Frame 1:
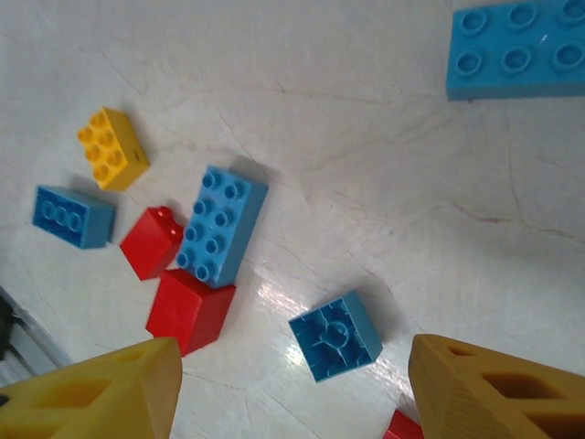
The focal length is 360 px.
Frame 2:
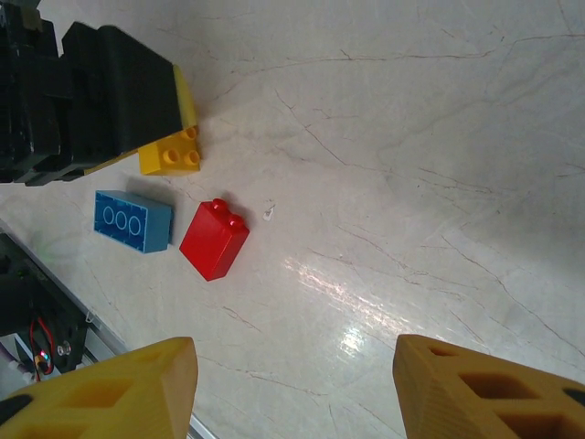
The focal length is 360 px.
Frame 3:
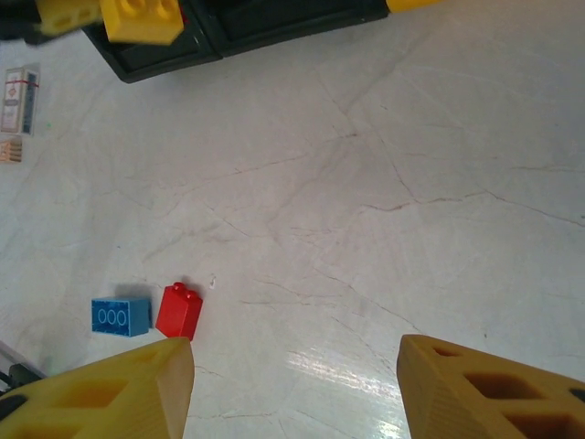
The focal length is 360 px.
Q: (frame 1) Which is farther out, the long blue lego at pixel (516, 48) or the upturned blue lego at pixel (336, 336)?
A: upturned blue lego
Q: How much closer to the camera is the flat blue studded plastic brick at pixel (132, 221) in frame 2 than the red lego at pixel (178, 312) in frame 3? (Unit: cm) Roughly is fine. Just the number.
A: 4
